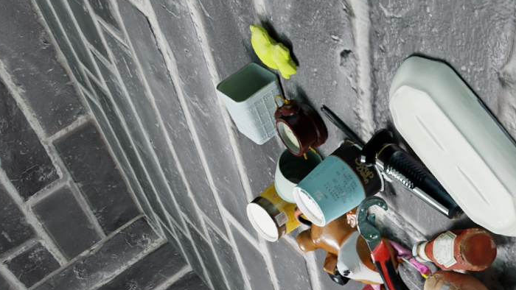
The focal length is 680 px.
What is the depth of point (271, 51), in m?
1.093
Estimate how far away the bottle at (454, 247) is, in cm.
98.1
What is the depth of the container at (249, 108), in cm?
122.9
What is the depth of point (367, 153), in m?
1.060
